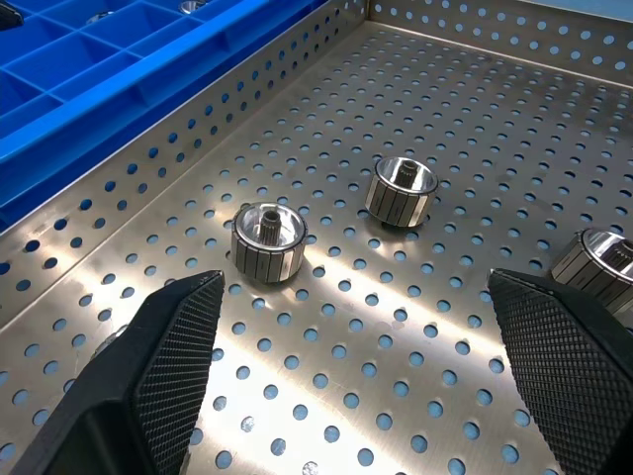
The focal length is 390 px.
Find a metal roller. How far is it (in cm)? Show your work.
Position in the image: (390, 188)
Endpoints: (392, 223), (411, 159)
Span in pixels = sqrt((411 - 392)**2 + (223 - 159)**2) = 67 px
Actual span ~ 3.7 cm
Distance = focal length * actual span / span in pixels = 390 * 3.7 / 67 = 21.5 cm
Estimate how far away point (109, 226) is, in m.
0.22
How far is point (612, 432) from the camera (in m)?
0.06
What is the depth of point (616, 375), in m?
0.06
